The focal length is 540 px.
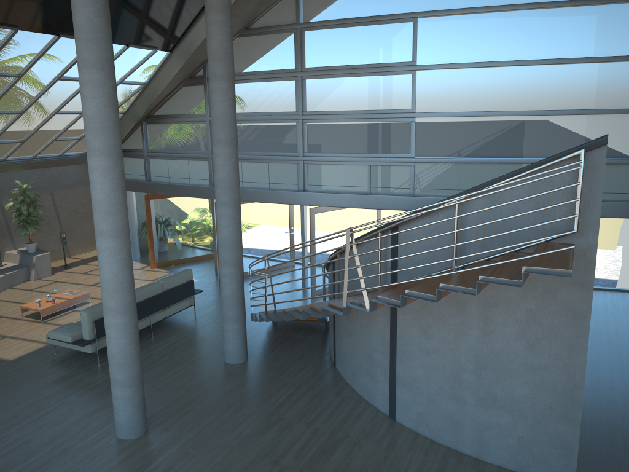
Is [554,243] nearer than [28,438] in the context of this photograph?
Yes

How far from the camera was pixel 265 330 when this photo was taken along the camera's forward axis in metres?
10.1

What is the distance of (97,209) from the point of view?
6.13 metres

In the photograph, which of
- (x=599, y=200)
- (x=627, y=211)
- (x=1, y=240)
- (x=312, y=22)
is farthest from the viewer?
(x=1, y=240)

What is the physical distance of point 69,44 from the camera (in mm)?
9318

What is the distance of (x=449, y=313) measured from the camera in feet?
20.1

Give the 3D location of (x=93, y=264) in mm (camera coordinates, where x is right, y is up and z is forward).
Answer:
(-6080, -786, 14998)

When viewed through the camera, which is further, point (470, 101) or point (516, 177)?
point (470, 101)

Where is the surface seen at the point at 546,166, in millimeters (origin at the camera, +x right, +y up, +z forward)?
(2182, 656, 5125)

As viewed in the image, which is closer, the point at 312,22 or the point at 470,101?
the point at 470,101

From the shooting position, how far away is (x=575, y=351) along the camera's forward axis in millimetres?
5438

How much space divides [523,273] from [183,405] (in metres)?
5.11

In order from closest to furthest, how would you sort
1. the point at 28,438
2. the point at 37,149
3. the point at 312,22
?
the point at 28,438, the point at 312,22, the point at 37,149

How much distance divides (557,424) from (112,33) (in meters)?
9.12

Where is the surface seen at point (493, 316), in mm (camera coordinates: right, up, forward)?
(1905, -859, 5795)

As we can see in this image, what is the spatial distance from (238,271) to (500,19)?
656 centimetres

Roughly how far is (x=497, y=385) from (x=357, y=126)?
6.71 m

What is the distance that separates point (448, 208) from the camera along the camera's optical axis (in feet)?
19.4

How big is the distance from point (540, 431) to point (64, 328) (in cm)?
715

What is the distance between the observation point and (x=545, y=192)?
4.07 metres

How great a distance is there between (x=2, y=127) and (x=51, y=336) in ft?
16.0

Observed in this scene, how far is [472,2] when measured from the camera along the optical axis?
395 inches

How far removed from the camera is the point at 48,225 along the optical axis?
15.1 m
